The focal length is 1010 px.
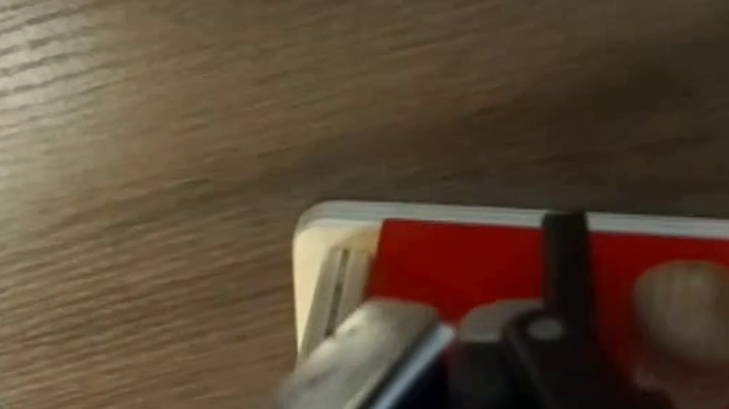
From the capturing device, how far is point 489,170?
224 mm

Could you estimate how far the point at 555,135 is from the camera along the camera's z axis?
0.217m

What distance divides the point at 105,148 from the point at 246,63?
40 millimetres

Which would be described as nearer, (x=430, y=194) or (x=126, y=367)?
(x=430, y=194)

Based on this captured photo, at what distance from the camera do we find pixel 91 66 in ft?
0.742

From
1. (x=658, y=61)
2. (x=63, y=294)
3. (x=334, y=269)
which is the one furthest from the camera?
(x=63, y=294)

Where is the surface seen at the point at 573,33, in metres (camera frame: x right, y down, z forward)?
(0.043, -0.035, 0.203)

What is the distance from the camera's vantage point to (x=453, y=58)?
0.691 ft

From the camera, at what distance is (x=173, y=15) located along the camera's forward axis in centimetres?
21.6

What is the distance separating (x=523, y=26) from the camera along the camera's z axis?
20.4 centimetres

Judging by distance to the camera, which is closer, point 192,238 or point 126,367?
point 192,238

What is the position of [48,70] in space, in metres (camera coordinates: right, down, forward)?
(-0.065, -0.028, 0.228)

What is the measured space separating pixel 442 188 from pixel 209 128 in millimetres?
52

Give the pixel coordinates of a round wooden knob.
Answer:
[698, 314]

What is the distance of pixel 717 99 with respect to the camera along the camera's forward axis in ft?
0.674

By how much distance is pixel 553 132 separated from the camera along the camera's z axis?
0.216 meters

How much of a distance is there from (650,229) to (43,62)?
5.26 inches

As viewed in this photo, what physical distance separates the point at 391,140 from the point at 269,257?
45mm
